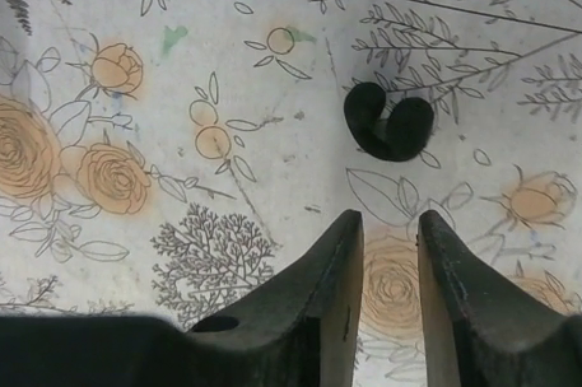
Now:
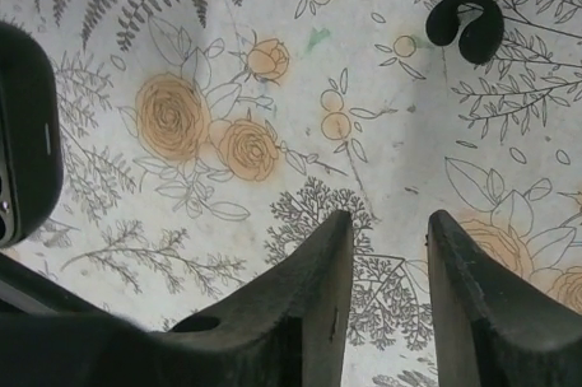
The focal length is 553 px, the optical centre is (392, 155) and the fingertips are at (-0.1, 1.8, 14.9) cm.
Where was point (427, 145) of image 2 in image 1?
[323, 156]
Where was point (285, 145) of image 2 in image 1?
[157, 170]
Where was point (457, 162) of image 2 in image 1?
[361, 173]
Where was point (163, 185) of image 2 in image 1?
[18, 228]
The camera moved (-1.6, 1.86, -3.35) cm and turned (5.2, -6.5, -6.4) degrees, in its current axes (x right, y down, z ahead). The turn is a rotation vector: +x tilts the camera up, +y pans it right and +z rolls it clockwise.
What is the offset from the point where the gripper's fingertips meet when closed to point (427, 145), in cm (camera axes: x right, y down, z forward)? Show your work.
Same point in image 1: (323, 156)
Lens distortion: small
With the camera's turn undone = (323, 156) rotated by (-5.2, 6.5, 6.4) degrees = (383, 202)
Shift in y = 202 - 145 = 57 px
Pixels from centre = 202 - 155 = 47 px
Depth = (focal length * move down - pixels from centre * move ahead) / shift = (553 * 1.86 - 47 * (-3.35)) / 57 = (1028.58 - (-157.45)) / 57 = 1186.03 / 57 = 20.8 cm
Right of the camera = (x - centre x) * depth / focal length = (427 - 392) * 20.8 / 553 = 1.3 cm
Down from the camera = (y - centre y) * depth / focal length = (145 - 155) * 20.8 / 553 = -0.4 cm
Offset = (right, down, depth) - fingertips = (1.3, -0.4, 20.8) - (-0.1, 1.8, 14.9) = (1.4, -2.2, 5.9) cm
Between the fingers? no
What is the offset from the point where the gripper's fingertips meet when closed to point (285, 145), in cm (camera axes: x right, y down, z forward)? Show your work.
Same point in image 1: (157, 170)
Lens distortion: small
With the camera's turn undone = (157, 170) rotated by (-5.2, 6.5, 6.4) degrees = (224, 197)
Shift in x = 224 - 285 = -61 px
Pixels from centre = 224 - 392 = -168 px
Depth = (focal length * move right - pixels from centre * move ahead) / shift = (553 * (-1.6) - (-168) * (-3.35)) / (-61) = (-884.8 - 562.8) / (-61) = -1447.6 / (-61) = 23.7 cm
Right of the camera = (x - centre x) * depth / focal length = (285 - 392) * 23.7 / 553 = -4.6 cm
Down from the camera = (y - centre y) * depth / focal length = (145 - 155) * 23.7 / 553 = -0.4 cm
Offset = (right, down, depth) - fingertips = (-4.6, -0.4, 23.7) - (-0.1, 1.8, 14.9) = (-4.5, -2.2, 8.8) cm
Between the fingers? no
